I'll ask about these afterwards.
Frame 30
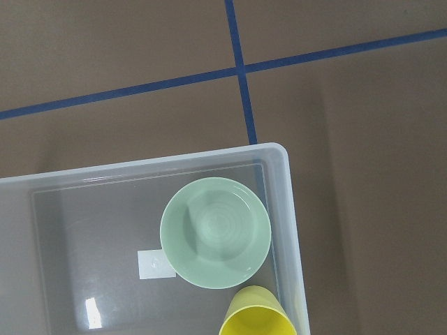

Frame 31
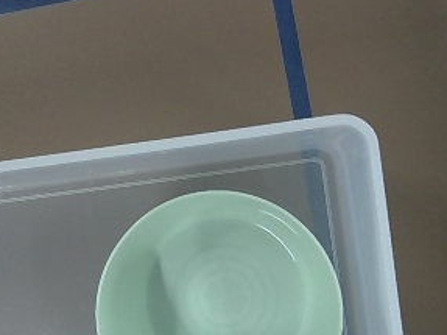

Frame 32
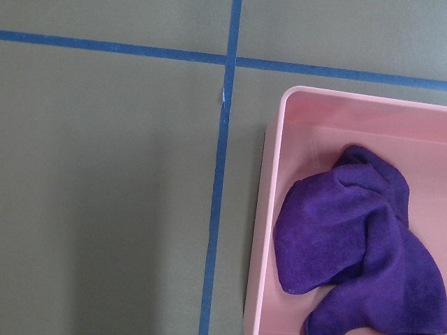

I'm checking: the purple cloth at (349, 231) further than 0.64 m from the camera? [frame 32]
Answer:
no
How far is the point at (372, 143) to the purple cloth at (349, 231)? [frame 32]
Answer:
Roughly 0.100 m in a straight line.
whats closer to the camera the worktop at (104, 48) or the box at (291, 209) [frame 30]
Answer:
The box is nearer.
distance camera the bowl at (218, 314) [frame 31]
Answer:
Approximately 0.388 m.
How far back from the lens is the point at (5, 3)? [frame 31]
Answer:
Somewhere near 0.402 m.
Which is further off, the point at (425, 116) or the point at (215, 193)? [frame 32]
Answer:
That would be the point at (215, 193).
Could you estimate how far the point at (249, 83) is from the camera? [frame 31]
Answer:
Close to 0.394 m.
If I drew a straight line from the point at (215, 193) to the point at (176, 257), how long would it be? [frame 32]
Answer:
Around 0.078 m, point to point.
